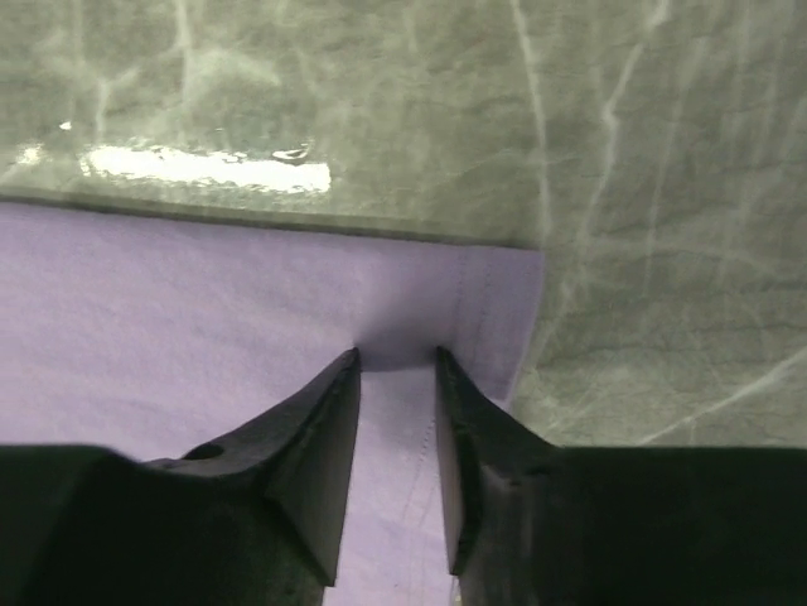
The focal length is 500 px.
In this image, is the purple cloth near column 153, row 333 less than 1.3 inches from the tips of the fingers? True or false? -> false
